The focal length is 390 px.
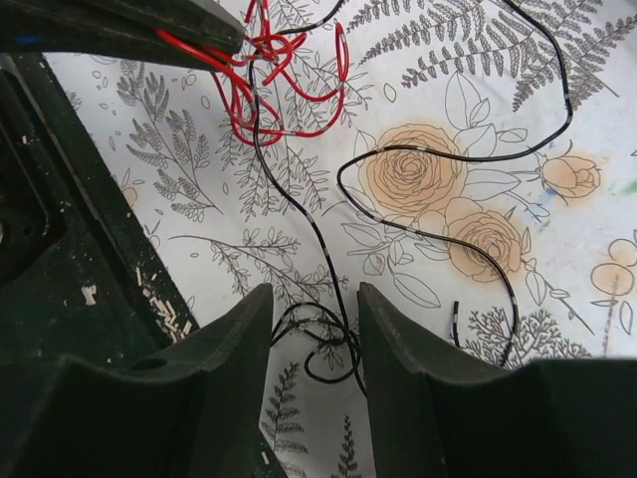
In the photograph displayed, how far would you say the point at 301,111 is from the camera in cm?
17.6

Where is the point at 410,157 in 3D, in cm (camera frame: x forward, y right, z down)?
(15.9, 3.7, -3.5)

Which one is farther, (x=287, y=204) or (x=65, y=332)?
(x=65, y=332)

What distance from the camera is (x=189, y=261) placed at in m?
0.18

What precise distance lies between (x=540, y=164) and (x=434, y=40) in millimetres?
69

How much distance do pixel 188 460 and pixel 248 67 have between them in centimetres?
17.0

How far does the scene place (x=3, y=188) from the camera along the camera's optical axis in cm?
21.6

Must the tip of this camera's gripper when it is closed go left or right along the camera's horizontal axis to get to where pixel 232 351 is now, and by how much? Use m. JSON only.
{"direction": "left", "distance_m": 0.017}

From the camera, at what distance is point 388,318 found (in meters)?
0.11

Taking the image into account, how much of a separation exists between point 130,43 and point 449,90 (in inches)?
4.78

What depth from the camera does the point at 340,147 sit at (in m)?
0.17

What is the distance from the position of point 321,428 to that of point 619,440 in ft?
0.45

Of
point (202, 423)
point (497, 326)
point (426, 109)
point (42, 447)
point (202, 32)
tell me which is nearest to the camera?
point (42, 447)

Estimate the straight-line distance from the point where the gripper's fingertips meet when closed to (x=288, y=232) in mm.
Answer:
33

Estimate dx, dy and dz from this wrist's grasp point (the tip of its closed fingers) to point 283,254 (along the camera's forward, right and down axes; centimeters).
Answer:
(1.8, -1.4, -1.4)

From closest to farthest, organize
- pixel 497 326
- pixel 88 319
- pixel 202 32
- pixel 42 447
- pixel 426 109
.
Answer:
1. pixel 42 447
2. pixel 202 32
3. pixel 497 326
4. pixel 426 109
5. pixel 88 319

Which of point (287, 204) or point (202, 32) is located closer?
point (202, 32)

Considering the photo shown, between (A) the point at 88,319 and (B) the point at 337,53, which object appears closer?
(B) the point at 337,53

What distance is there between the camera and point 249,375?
0.10 meters

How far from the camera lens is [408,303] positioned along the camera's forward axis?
0.493ft

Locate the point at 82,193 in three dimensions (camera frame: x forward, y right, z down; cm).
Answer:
(21.1, -12.9, -2.7)

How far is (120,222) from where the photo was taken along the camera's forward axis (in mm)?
205

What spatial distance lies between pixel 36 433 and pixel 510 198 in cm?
15.2

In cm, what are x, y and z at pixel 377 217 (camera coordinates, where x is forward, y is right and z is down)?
(15.9, 2.4, -1.0)

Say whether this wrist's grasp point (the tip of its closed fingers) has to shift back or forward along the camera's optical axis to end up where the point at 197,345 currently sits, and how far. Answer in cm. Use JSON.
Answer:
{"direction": "back", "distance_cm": 6.2}

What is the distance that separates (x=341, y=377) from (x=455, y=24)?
6.02 inches

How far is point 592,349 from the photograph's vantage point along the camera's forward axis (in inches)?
5.17
